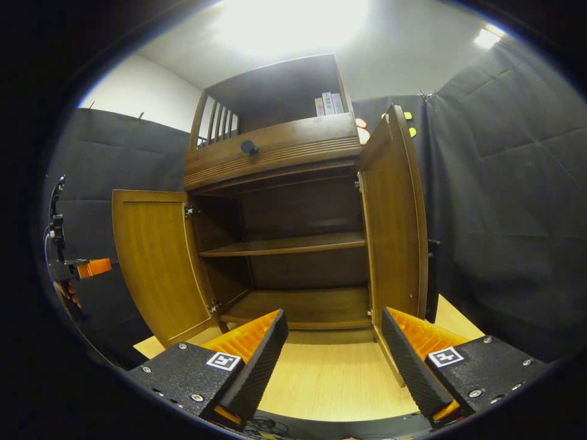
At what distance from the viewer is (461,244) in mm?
611

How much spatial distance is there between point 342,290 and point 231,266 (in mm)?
402

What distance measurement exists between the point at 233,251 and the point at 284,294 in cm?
31.6

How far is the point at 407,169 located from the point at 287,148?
322 millimetres

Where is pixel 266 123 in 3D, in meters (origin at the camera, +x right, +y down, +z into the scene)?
(-0.137, -0.468, 0.751)

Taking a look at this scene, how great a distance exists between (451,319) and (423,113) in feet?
4.414

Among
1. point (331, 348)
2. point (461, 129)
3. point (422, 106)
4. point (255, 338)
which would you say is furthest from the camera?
point (422, 106)

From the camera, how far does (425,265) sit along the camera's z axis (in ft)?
0.445

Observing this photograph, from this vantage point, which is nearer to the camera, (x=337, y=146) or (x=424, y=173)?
(x=337, y=146)

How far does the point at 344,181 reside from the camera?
63.8 centimetres

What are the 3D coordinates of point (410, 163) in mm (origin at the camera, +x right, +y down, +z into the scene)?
(97, -56, 139)

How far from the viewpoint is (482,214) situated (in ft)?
1.590

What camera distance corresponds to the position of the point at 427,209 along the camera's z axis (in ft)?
3.039

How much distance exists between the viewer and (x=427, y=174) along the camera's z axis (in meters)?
0.921

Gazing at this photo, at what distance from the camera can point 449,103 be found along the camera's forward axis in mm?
616

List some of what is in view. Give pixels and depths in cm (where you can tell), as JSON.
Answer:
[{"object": "black handle", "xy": [430, 281]}, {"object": "dark knob", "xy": [248, 146], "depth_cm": 40.0}, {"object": "light wooden table", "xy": [324, 373], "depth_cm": 28.9}, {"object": "shelf", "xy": [282, 245]}]

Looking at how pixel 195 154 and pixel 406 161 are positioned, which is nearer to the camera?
pixel 406 161

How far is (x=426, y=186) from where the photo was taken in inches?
36.45
